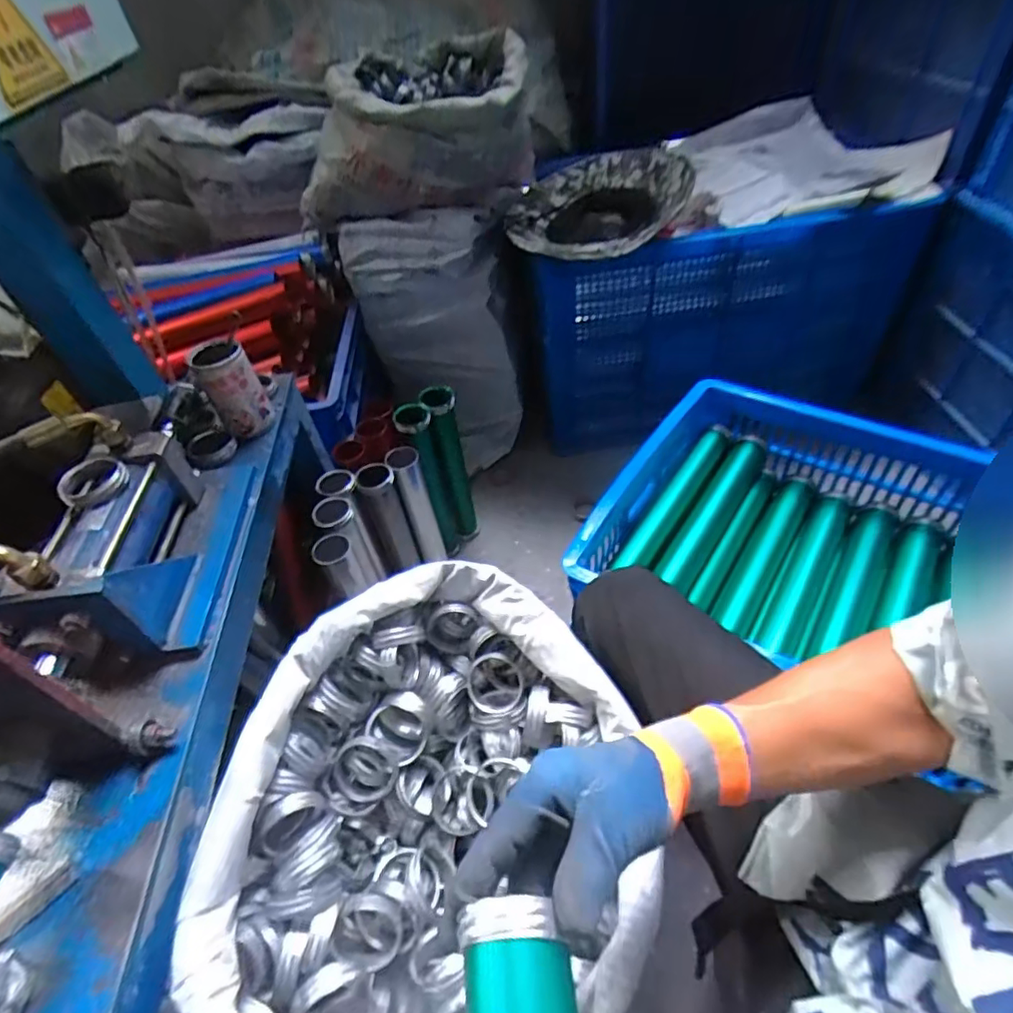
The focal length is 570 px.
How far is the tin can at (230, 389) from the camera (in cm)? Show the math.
Opposite edges: (204, 343), (257, 436)
Real size ≈ 13.3 cm
Size in the image = √((257 − 204)² + (436 − 343)²) = 107 px
Distance from the camera = focal length × real size / size in the image = 570 × 13.3 / 107 = 70.9 cm
